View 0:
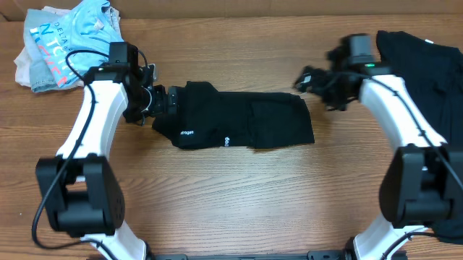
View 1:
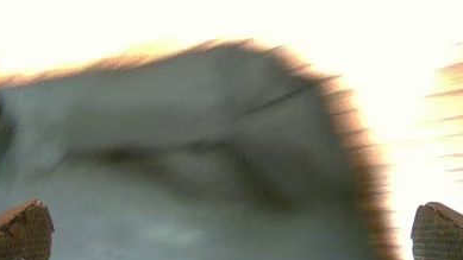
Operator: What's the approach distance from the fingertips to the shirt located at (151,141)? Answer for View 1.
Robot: Around 12.9 cm
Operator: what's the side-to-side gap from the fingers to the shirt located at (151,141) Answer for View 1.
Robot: Left by 5.0 cm
